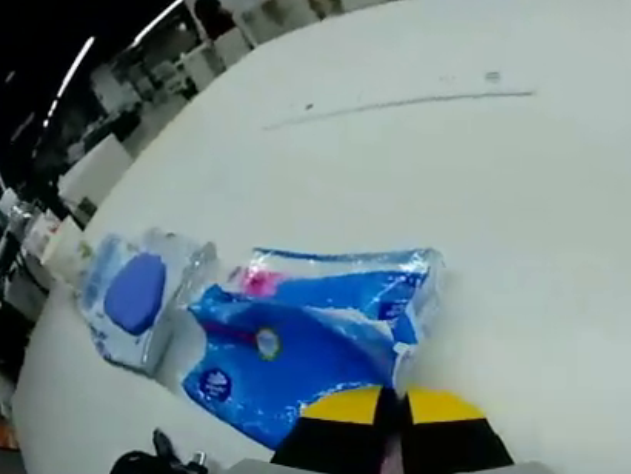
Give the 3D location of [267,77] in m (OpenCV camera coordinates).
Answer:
(-0.103, -0.297, 0.561)

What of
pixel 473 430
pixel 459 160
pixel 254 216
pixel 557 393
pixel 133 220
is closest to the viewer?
pixel 473 430

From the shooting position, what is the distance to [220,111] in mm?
545

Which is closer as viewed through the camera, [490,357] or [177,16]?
[490,357]

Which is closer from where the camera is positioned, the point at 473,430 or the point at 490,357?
the point at 473,430

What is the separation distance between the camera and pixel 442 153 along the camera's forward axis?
0.209 metres

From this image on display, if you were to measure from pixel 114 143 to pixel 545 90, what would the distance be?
6.730ft

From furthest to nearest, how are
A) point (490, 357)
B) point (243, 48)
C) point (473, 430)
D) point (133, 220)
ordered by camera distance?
1. point (243, 48)
2. point (133, 220)
3. point (490, 357)
4. point (473, 430)

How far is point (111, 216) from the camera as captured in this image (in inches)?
19.53

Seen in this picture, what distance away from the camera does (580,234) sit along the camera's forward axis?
0.124 metres

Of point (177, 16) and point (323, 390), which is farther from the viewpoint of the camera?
point (177, 16)

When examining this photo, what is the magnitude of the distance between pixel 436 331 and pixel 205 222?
234 mm

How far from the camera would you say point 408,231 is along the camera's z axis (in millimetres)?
180

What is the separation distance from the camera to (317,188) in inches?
9.75

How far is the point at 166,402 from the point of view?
183 mm

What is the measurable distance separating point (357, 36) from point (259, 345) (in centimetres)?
56.4

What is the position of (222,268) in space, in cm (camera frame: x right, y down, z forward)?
(-7.2, 2.4, 24.1)

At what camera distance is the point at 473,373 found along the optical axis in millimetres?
116

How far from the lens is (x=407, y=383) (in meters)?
0.128

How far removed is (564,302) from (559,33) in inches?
14.79

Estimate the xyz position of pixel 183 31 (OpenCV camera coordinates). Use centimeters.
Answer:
(-210.7, -291.8, 381.6)

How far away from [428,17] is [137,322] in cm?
61.0

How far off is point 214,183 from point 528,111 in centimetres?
31.1
